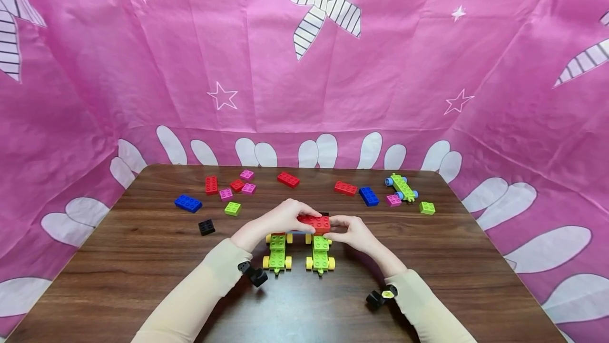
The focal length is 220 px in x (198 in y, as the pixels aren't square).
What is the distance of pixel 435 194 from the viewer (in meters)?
0.685

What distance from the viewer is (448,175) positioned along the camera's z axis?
726mm

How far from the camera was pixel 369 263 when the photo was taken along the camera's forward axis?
1.658ft

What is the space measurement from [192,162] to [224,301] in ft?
1.568

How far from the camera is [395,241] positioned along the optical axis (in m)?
0.552

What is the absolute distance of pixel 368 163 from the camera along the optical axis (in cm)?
73.8

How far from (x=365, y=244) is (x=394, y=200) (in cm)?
24.9

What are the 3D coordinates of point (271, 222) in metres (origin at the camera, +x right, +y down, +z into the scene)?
(-0.051, 0.103, 0.400)

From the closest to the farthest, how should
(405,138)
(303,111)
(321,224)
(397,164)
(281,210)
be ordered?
(281,210) < (321,224) < (303,111) < (405,138) < (397,164)

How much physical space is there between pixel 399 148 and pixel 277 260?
51.7 centimetres

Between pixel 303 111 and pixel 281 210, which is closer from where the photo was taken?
pixel 281 210

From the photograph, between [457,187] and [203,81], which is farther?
[457,187]

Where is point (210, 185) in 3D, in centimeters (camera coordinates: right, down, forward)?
(-26.0, 4.4, 63.7)

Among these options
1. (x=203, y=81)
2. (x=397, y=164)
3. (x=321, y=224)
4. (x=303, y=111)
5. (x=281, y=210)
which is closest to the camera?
(x=281, y=210)

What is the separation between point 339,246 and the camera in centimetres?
52.5

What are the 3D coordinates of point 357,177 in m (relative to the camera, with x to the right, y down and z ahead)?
(0.199, 0.020, 0.750)

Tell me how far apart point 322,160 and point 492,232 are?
0.506 meters

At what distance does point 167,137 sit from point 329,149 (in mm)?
484

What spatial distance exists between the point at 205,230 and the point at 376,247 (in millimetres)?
390

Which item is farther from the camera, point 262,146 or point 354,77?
point 262,146

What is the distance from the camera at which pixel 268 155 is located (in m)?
0.698

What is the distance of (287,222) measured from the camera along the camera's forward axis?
0.413 metres

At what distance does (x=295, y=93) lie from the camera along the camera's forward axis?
0.538m
